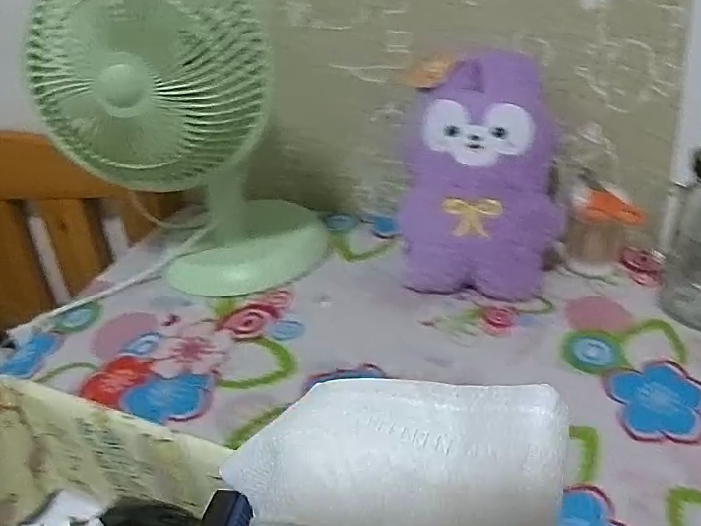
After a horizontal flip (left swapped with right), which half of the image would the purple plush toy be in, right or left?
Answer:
left
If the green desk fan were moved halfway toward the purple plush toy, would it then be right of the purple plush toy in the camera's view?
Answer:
no
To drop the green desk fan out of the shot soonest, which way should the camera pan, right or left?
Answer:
right
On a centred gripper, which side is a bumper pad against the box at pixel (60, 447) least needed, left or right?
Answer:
right
